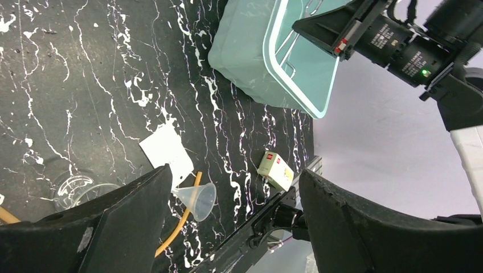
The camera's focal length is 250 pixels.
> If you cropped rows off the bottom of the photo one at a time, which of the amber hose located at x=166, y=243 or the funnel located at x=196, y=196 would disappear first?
The amber hose
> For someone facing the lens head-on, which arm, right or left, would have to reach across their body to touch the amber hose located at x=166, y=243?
Left
